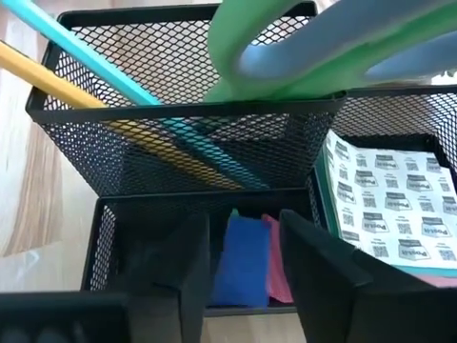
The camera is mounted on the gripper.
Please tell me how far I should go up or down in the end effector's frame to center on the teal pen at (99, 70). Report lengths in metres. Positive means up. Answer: 0.050
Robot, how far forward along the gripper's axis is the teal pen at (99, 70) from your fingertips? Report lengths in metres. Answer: 0.024
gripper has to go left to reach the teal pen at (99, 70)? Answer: Yes
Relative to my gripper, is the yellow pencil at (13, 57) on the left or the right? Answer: left
